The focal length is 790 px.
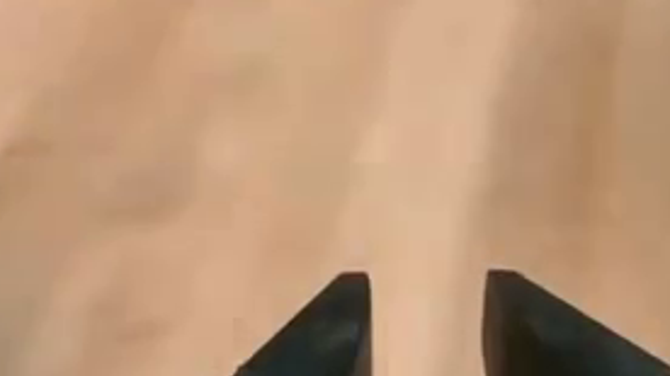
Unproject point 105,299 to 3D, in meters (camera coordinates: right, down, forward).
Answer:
(-0.082, 0.040, 0.283)

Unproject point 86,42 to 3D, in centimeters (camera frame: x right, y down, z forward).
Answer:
(-10.7, -6.3, 34.1)

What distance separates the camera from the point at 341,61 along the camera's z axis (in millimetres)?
334

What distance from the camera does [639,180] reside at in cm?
30.2

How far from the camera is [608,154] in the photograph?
309mm

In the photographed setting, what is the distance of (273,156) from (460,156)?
0.07 metres

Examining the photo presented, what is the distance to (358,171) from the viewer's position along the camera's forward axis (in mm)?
308

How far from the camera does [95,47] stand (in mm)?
340

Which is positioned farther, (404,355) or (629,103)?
(629,103)

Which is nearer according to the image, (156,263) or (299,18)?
(156,263)

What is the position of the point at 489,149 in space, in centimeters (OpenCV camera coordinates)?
(6.1, -1.5, 31.1)

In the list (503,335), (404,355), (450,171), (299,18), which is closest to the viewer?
(503,335)

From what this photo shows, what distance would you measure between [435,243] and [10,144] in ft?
0.57

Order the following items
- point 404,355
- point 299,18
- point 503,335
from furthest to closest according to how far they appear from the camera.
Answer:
1. point 299,18
2. point 404,355
3. point 503,335

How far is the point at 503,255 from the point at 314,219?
0.07 metres

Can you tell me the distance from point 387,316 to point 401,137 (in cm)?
7.6

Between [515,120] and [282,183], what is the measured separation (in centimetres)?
9.8

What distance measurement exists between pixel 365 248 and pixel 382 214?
0.61 inches

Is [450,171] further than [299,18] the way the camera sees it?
No

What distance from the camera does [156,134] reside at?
1.043 ft

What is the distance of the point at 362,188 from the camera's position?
304mm

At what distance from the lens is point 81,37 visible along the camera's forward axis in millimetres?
343

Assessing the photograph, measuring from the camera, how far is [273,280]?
28.6 cm
